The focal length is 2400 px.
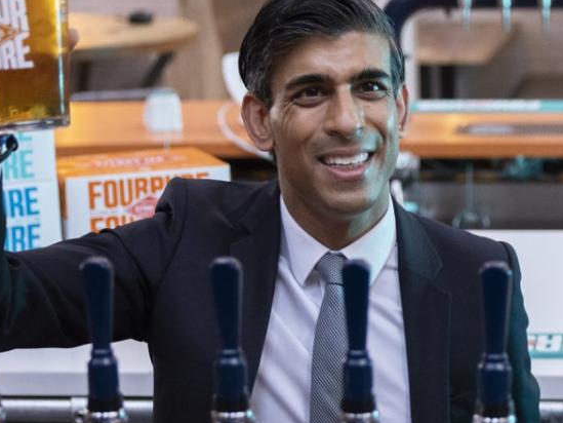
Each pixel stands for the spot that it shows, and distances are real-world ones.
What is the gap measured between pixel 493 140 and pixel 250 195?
3.33 m

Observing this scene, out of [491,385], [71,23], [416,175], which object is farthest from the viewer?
[71,23]

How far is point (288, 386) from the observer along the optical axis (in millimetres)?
2641

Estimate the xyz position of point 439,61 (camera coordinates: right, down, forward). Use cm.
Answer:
(73, -69, 1106)

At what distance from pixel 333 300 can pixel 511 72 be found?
10.0 m

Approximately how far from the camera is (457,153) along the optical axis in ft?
20.5

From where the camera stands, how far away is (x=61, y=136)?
20.9 feet

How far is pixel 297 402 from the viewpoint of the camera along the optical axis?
2628mm

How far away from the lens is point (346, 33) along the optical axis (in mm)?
2578

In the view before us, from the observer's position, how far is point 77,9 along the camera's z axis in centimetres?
1356

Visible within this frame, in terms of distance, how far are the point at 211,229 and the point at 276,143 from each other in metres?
0.21

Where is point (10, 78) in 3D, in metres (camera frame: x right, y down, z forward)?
(-0.25, -0.12, 2.25)

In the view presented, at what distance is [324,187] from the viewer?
2624 mm

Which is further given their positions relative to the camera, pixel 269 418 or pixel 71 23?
pixel 71 23

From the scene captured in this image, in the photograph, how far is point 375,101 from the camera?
260cm

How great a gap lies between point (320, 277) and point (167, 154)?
1760 millimetres

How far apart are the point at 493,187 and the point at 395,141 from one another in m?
3.74

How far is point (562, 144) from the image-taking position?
20.3 feet

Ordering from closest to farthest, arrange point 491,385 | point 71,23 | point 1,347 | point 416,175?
1. point 491,385
2. point 1,347
3. point 416,175
4. point 71,23

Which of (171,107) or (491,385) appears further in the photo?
(171,107)

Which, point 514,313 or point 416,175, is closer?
point 514,313

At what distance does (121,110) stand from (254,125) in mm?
4266

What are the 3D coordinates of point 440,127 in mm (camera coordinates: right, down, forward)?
(433, -228, 6527)
